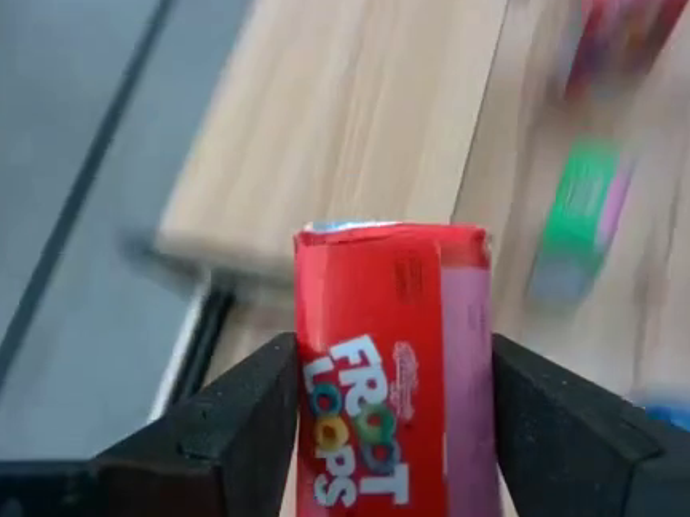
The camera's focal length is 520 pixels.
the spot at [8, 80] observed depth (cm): 199.0
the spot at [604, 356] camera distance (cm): 40.4
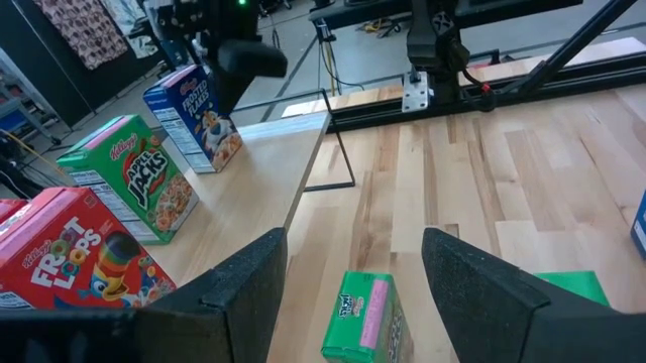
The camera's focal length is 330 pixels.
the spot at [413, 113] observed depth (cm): 64.2
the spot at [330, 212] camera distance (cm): 52.5
